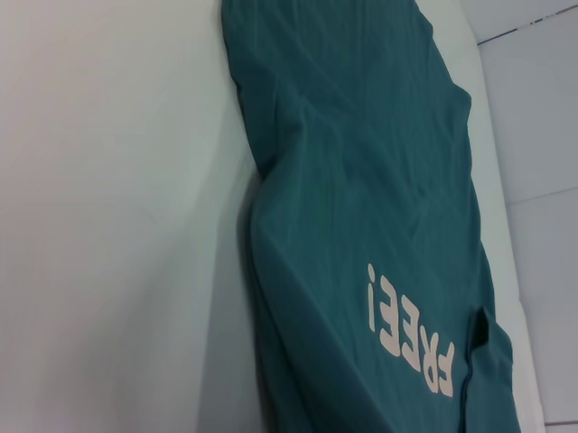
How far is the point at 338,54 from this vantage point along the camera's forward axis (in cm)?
42.4

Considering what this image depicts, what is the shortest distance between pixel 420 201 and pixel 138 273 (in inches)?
14.52

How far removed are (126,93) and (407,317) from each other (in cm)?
28.6

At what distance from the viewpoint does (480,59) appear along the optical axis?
1130 millimetres

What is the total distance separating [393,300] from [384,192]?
0.279 ft

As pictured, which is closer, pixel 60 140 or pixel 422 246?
pixel 60 140

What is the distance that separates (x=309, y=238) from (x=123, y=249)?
129mm

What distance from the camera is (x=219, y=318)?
0.23 m

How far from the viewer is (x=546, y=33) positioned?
42.19 inches

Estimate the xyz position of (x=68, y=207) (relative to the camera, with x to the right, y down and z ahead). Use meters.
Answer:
(-0.069, -0.004, 0.178)

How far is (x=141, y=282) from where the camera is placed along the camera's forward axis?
0.648ft

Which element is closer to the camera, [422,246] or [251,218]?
[251,218]

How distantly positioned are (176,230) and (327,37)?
24.8 centimetres

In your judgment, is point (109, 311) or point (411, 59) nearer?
point (109, 311)

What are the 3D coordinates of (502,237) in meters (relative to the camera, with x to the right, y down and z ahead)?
(0.351, 0.028, 0.890)

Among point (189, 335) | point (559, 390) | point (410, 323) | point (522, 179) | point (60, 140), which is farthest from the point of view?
point (522, 179)

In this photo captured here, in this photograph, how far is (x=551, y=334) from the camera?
865mm

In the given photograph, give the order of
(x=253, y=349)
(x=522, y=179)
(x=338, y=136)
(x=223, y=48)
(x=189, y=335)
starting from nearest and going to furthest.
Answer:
(x=189, y=335) → (x=253, y=349) → (x=223, y=48) → (x=338, y=136) → (x=522, y=179)

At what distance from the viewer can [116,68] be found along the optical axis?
0.21 metres

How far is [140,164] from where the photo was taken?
0.21 m

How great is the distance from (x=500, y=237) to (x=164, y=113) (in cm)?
76.4

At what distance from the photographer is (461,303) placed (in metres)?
0.55

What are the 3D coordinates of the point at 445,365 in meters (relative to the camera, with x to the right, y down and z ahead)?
(0.138, 0.124, 0.473)
